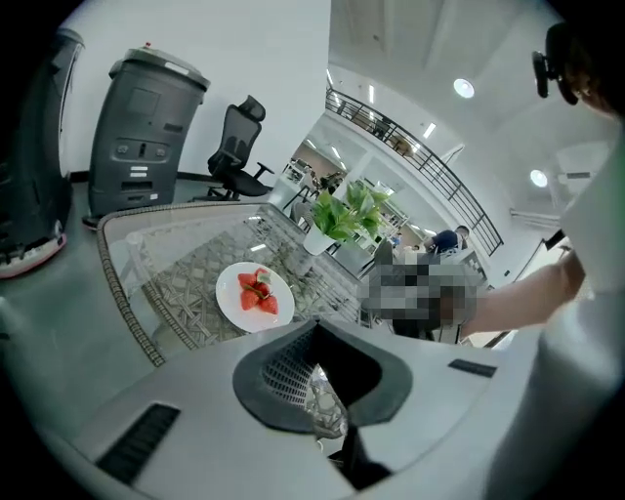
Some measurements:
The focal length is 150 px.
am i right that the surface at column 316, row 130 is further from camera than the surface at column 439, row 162 yes
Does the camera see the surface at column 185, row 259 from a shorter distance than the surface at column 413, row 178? yes
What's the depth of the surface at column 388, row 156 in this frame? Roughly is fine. 375 centimeters
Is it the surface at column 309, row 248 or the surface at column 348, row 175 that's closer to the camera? the surface at column 309, row 248
